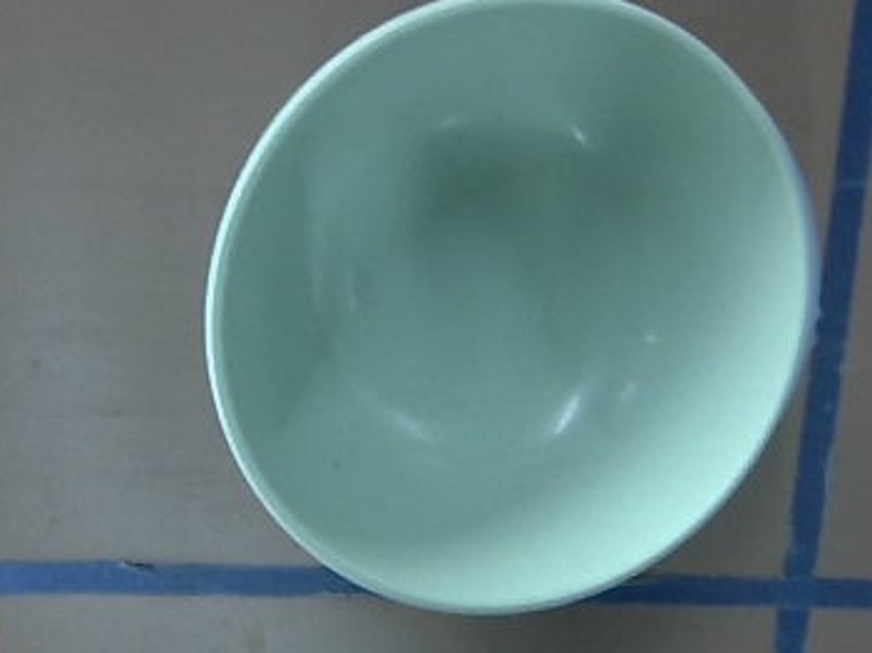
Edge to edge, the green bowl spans 5.3 in.
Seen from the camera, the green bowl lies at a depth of 12.0 in.
